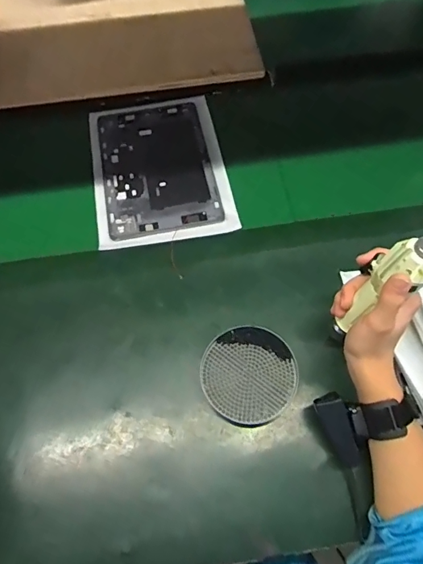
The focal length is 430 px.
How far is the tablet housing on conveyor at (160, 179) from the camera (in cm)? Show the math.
Opposite edges: (147, 107), (168, 231)
True size ~ 19.8 cm
Apparent size = sqrt((168 - 147)**2 + (231 - 107)**2) = 126 px
Depth = focal length * true size / apparent size = 430 * 19.8 / 126 = 67.6 cm
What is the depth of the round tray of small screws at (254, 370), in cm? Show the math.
Opposite edges: (249, 325), (249, 426)
True size ~ 12.3 cm
Apparent size = 426 - 325 = 101 px
Depth = focal length * true size / apparent size = 430 * 12.3 / 101 = 52.4 cm
